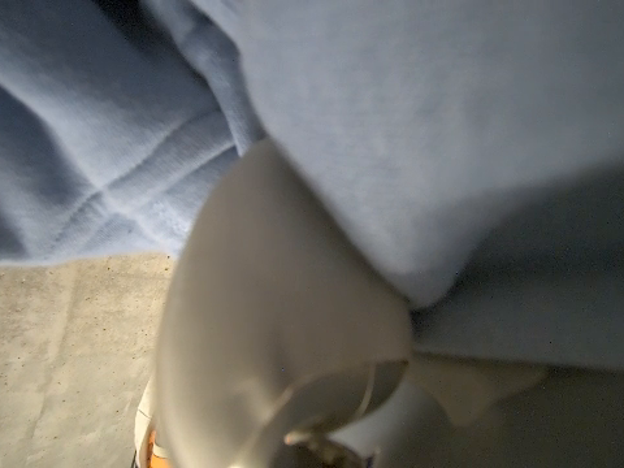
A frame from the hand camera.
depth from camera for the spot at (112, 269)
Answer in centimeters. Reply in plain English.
From the lens, the spot at (112, 269) is about 84.2 cm away.
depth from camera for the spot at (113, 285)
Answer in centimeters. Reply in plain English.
From the lens, the spot at (113, 285) is about 85.9 cm away.
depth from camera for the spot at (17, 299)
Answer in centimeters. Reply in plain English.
From the lens, the spot at (17, 299) is about 72.1 cm away.
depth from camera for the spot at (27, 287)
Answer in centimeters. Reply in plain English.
From the lens, the spot at (27, 287) is about 72.7 cm away.
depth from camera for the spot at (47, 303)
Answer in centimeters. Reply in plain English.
From the lens, the spot at (47, 303) is about 76.2 cm away.
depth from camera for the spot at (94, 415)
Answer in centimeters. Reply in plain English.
From the lens, the spot at (94, 415) is about 92.4 cm away.
